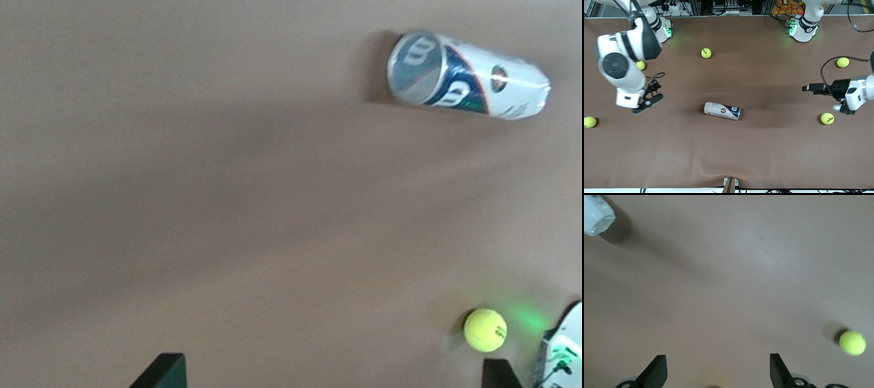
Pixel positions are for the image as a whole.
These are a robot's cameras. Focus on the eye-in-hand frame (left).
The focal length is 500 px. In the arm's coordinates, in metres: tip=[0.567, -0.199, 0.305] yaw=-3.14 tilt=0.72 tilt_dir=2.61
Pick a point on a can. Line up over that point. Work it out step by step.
Can: at (466, 78)
Where the gripper would land: (112, 150)
Offset right in the picture ~ 0.326 m
Offset up in the picture ~ 0.022 m
Picture right, in the arm's axes = (cos(yaw), sin(yaw)) = (cos(-3.14), sin(-3.14)) = (-1.000, -0.002)
Picture up, in the arm's axes = (-sin(yaw), cos(yaw)) = (0.002, -1.000)
Move = offset right * picture right + offset up * picture up = 0.326 * (-1.000, -0.002) + 0.022 * (0.002, -1.000) = (-0.326, -0.023) m
Target = tip + move = (0.567, -0.199) + (-0.326, -0.023) = (0.241, -0.222) m
Length of the move = sqrt((-0.326)**2 + (-0.023)**2) = 0.327 m
Lined up to begin with (within 0.02 m)? 0.327 >= 0.02, so no
